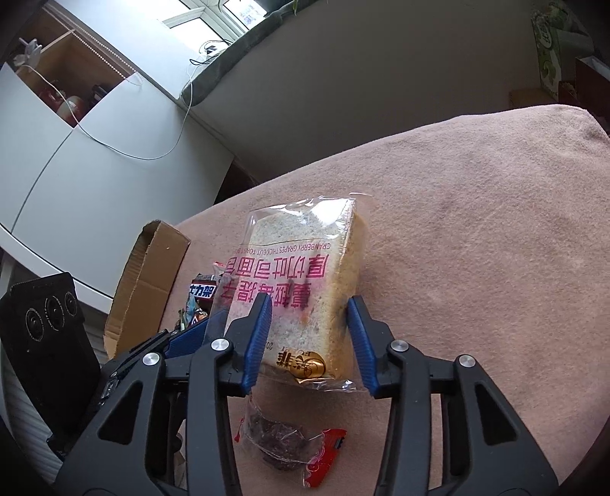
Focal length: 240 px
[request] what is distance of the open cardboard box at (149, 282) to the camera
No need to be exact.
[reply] ~296 millimetres
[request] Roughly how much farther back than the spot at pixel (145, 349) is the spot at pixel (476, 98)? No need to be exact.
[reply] ~318 millimetres
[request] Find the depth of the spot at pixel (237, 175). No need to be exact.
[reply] ~868 millimetres
